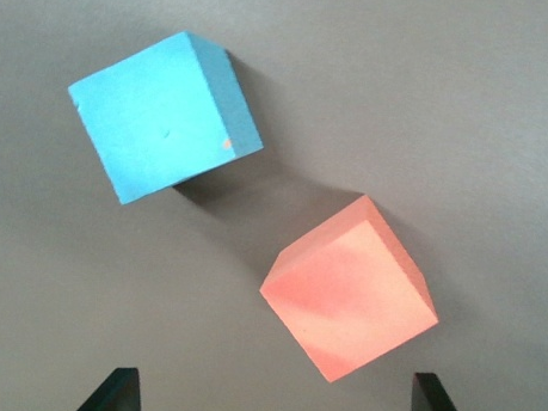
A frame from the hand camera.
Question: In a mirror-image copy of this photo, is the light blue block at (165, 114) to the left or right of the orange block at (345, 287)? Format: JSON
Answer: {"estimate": "right"}

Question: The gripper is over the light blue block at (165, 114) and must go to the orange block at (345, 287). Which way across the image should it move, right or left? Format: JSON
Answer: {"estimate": "right"}

